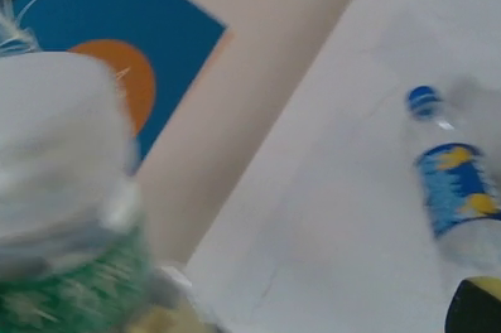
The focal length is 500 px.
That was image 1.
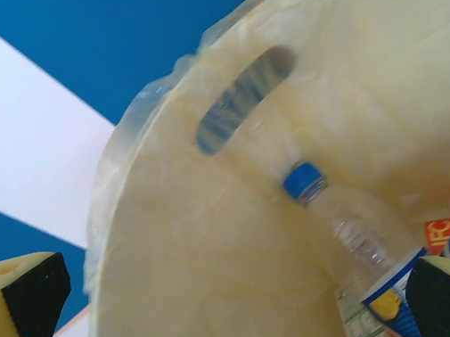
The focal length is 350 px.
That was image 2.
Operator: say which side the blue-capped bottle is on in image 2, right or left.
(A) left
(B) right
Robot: (B) right
